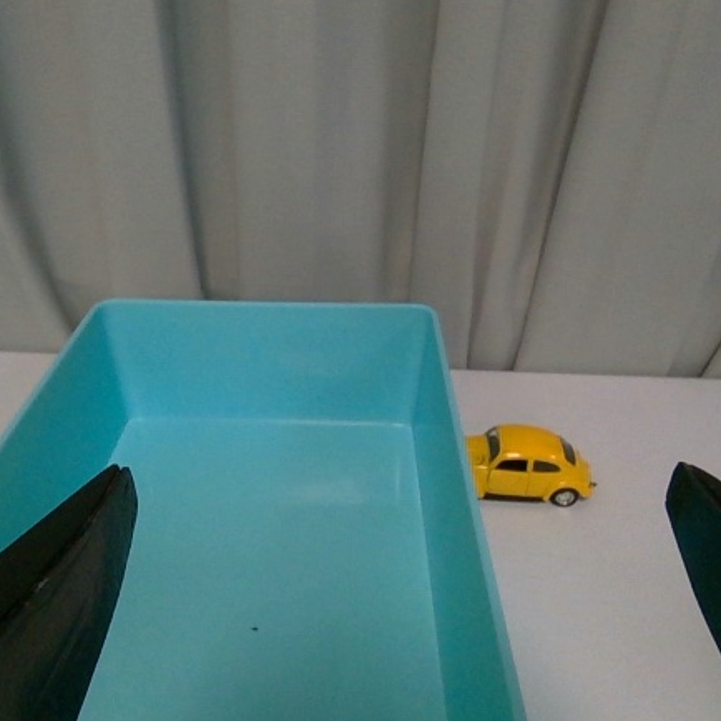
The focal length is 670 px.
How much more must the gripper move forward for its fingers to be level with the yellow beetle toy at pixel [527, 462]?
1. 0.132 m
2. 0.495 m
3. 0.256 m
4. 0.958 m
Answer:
3.
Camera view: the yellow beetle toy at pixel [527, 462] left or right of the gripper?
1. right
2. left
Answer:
1.
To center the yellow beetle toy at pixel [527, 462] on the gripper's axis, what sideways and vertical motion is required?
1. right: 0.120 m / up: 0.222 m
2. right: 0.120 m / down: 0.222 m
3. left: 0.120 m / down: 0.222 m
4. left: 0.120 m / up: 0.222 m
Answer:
2.
